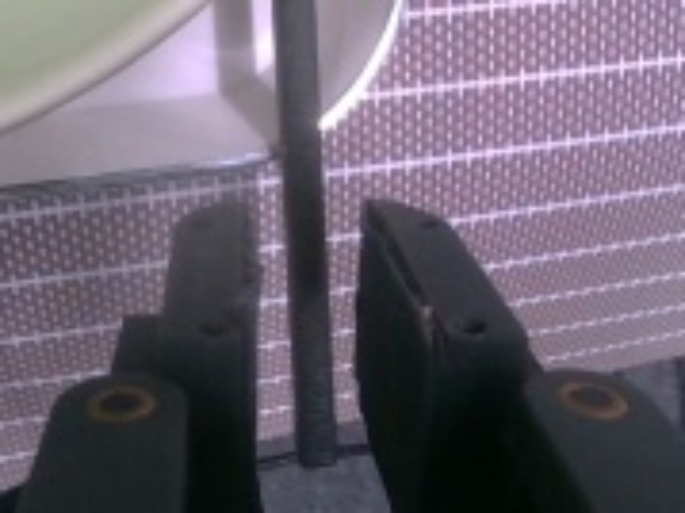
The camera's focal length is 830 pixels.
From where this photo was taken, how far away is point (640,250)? 7.1 inches from the camera.
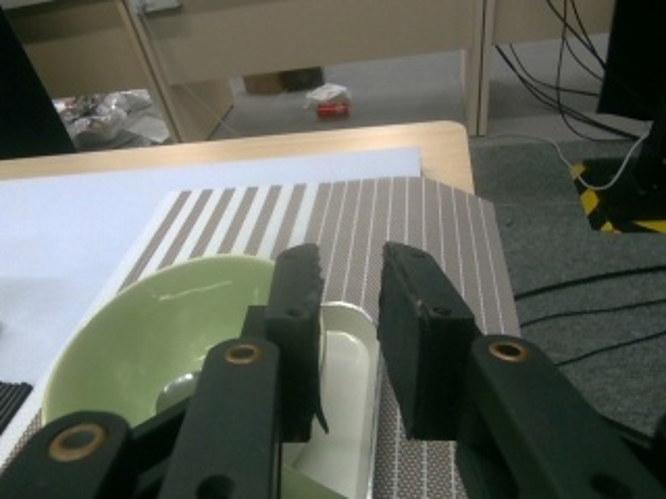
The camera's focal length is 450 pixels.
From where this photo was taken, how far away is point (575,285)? 44.0 inches from the camera.
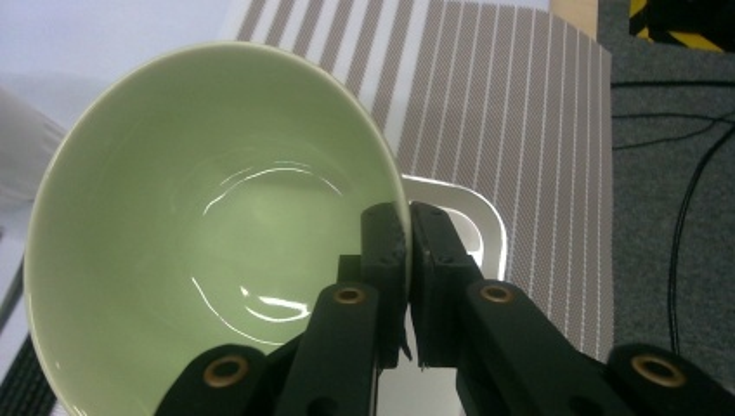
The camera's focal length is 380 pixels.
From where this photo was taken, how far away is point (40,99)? 10.7 inches from the camera.
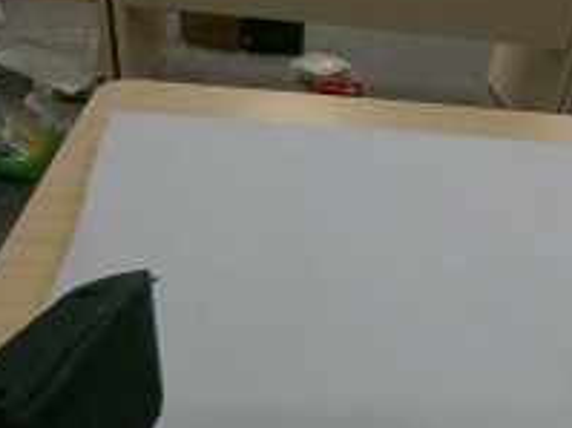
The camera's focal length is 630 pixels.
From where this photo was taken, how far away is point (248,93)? 17.8 inches from the camera.
